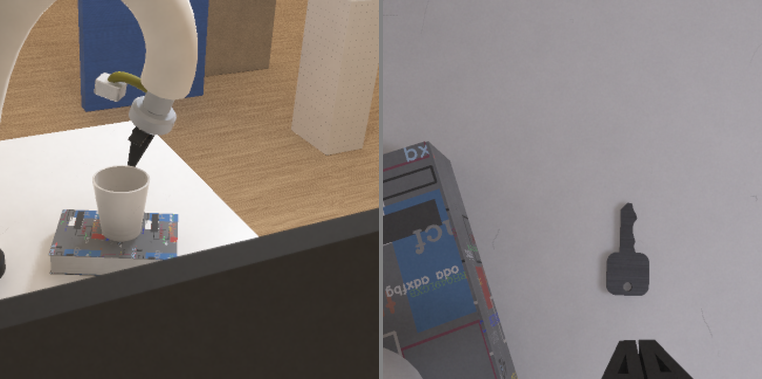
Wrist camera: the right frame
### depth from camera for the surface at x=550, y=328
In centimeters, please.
19.2 centimeters

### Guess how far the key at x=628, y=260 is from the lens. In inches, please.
7.6 inches

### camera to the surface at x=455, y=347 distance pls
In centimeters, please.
16.0 centimeters

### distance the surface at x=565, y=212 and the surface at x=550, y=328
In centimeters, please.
5.2 centimeters

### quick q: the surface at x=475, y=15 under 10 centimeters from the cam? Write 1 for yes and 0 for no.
0

